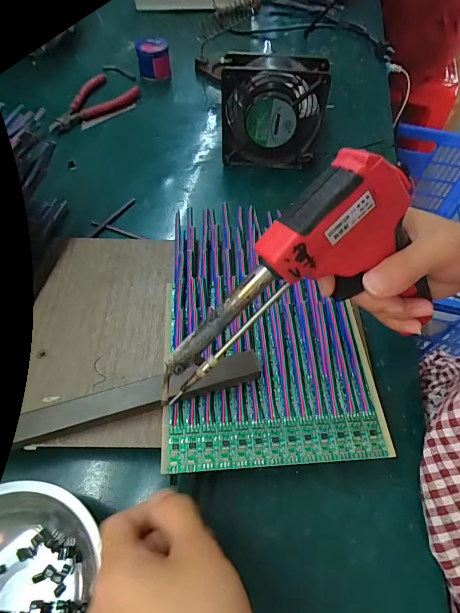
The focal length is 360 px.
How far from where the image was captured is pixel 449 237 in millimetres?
222

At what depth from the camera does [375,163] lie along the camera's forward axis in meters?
0.189

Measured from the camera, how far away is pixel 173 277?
1.111 ft

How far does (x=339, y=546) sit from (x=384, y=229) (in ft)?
0.726

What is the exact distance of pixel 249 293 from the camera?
0.690ft

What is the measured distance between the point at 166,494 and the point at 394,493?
173 mm

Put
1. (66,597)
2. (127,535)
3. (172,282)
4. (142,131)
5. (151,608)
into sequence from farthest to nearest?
1. (142,131)
2. (172,282)
3. (66,597)
4. (127,535)
5. (151,608)

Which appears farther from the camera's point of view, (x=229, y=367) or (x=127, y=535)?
(x=229, y=367)

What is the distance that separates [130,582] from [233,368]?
14.0 centimetres

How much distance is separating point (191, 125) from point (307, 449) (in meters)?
0.472

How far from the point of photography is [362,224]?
20.6 centimetres

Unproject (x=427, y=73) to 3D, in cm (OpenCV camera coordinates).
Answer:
(62.2, -73.1, 112.9)

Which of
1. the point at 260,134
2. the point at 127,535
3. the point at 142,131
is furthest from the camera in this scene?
the point at 142,131

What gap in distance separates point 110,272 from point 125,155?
0.700ft

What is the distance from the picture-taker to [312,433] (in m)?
0.264

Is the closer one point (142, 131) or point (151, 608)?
point (151, 608)

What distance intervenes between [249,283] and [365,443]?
5.94 inches

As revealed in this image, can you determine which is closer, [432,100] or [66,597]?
[66,597]

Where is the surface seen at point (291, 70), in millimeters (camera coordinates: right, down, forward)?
(68, -257, 392)

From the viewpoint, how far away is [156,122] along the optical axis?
51.9 cm

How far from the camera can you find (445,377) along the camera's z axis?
16.49 inches

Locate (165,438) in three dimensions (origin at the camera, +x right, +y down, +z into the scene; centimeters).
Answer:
(-4.7, 9.6, 26.1)

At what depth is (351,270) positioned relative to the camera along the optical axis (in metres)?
0.222
